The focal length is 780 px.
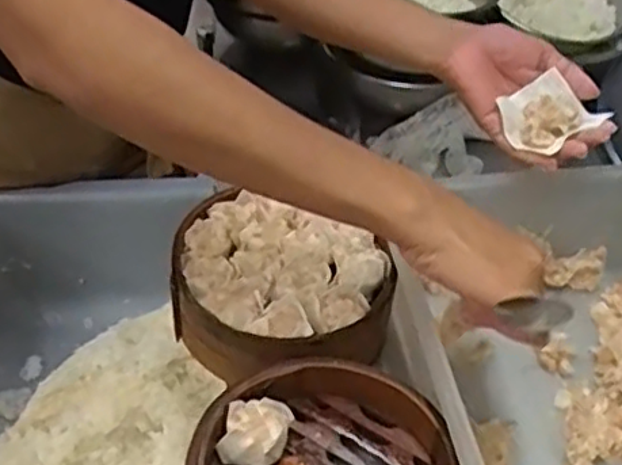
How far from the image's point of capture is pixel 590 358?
0.596 m

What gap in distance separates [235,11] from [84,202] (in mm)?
271

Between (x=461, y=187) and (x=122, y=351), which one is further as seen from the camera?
(x=122, y=351)

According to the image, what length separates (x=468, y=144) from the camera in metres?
0.763

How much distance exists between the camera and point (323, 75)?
0.861 m

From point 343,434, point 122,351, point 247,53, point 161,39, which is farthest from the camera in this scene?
point 247,53

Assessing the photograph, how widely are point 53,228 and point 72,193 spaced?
0.051 meters

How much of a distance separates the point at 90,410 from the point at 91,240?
223 mm

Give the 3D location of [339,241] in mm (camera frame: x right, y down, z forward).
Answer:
(21, 7, 591)

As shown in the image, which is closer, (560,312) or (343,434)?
(560,312)

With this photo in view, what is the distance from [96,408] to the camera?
0.759 m

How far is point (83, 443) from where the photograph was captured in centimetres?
74.0

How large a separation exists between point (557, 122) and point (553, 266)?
5.00 inches

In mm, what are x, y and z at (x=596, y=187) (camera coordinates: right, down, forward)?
(227, -35, 621)

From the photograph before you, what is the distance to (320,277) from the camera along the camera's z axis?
0.569 metres

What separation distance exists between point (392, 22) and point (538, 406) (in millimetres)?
308

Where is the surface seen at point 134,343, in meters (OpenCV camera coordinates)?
(-0.179, 0.113, 0.797)

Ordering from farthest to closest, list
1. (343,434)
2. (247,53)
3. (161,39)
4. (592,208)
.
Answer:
1. (247,53)
2. (592,208)
3. (343,434)
4. (161,39)

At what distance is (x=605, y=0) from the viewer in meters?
0.860

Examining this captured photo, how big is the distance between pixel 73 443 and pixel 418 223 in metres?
0.451

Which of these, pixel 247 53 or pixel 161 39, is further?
pixel 247 53

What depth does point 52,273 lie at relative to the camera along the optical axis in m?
0.921

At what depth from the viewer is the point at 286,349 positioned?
52.1cm
